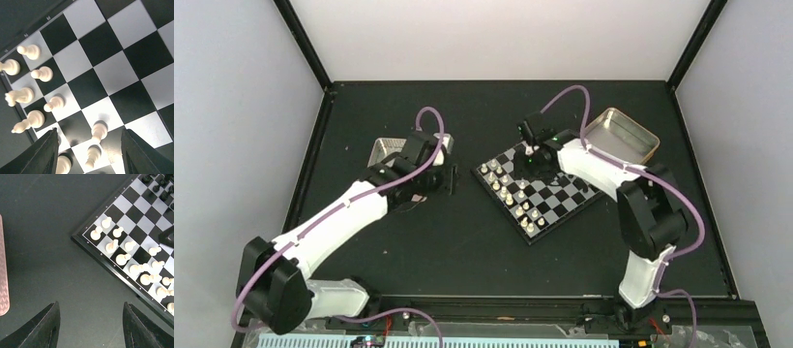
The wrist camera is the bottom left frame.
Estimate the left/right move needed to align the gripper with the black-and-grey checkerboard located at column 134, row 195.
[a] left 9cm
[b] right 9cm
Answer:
[b]
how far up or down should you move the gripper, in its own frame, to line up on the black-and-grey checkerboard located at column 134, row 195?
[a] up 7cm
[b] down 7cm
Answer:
[a]
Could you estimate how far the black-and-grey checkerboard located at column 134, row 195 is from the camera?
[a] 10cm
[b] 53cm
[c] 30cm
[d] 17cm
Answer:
[c]
